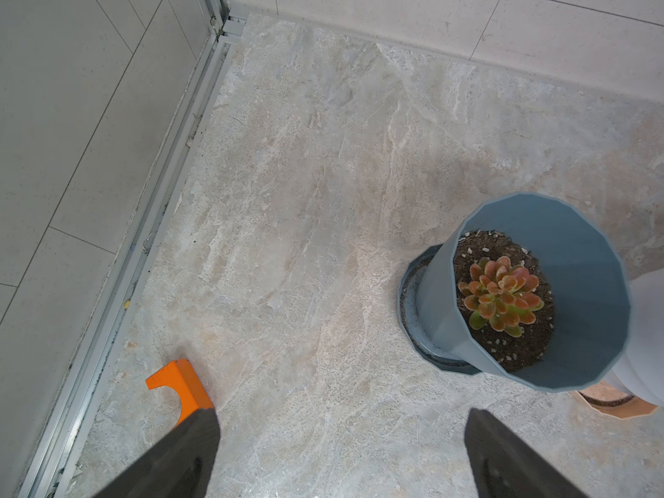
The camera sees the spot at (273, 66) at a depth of 40.4 cm.
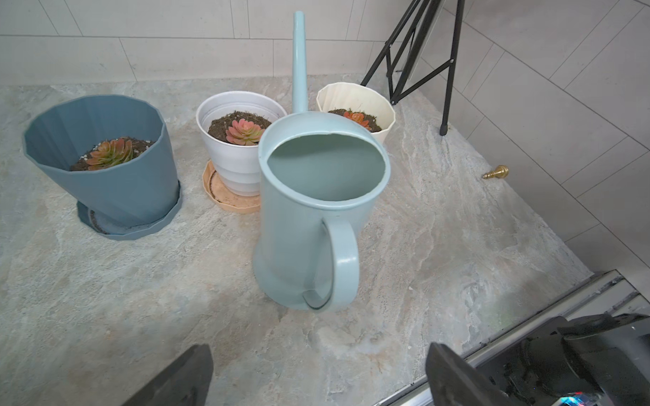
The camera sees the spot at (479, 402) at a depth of 6.4 cm.
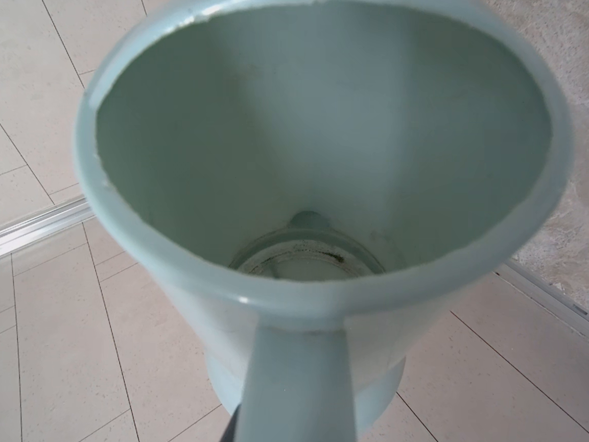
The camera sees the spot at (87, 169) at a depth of 5.7 cm.
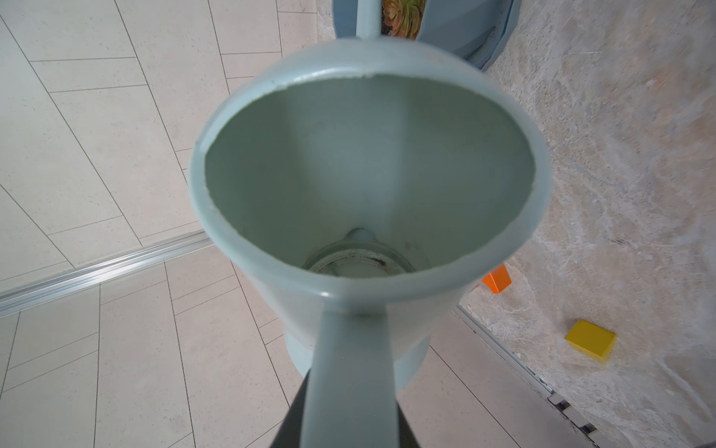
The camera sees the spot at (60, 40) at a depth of 35.5 cm.
